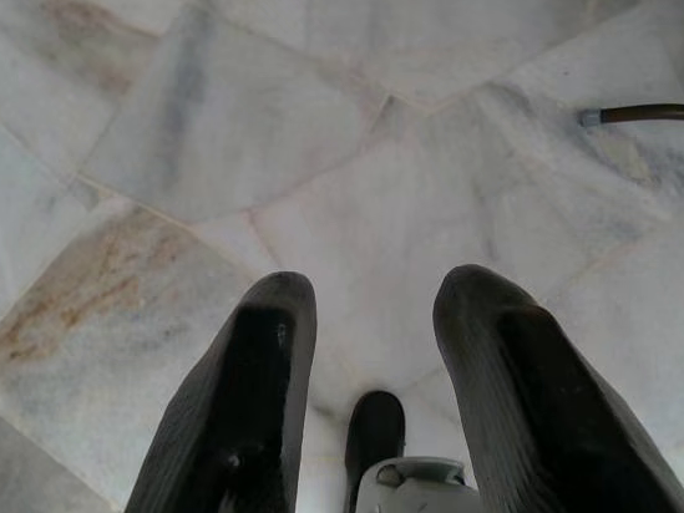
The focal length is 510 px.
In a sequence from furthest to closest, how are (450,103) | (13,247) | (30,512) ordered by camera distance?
1. (450,103)
2. (13,247)
3. (30,512)

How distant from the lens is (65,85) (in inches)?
29.95

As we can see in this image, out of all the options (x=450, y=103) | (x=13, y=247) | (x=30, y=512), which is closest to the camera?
(x=30, y=512)

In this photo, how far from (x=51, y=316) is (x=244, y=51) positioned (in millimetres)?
480

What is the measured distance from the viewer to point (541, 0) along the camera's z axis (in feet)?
2.90

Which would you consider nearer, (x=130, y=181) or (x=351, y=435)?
(x=351, y=435)

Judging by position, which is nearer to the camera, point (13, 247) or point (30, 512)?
point (30, 512)

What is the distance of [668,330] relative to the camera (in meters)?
0.74

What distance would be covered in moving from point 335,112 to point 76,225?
41.0 centimetres

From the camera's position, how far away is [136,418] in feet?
2.18

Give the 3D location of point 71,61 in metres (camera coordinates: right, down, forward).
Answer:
(-0.414, -0.298, 0.771)

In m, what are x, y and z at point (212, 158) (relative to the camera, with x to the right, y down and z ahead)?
(-0.190, -0.143, 0.744)

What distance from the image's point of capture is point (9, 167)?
726 millimetres

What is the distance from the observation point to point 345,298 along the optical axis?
711 millimetres

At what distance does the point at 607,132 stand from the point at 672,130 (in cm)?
11.9

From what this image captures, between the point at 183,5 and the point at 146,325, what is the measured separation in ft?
1.66

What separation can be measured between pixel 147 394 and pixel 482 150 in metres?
0.60

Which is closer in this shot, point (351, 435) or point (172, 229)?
point (351, 435)

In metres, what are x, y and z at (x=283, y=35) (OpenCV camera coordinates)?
(-0.093, -0.350, 0.800)

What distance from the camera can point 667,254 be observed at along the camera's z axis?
77.0cm

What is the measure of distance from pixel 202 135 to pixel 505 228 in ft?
1.54

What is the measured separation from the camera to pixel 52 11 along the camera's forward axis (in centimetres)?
79.5

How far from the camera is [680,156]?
0.82 m
